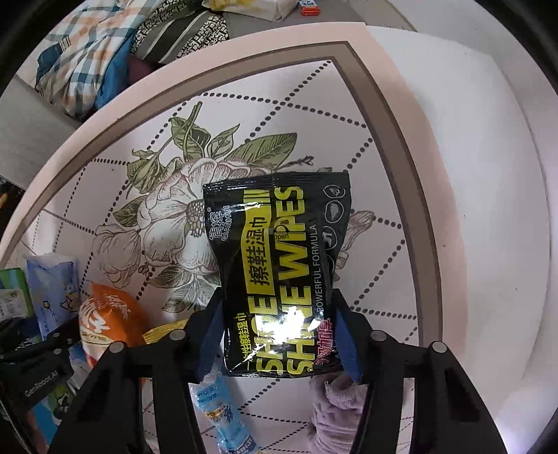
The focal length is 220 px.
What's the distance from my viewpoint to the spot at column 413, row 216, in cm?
About 11.9 cm.
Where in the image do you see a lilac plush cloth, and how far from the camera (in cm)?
column 335, row 410, 9.6 cm
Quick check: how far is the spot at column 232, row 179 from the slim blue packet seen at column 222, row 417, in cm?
About 16.0 cm.
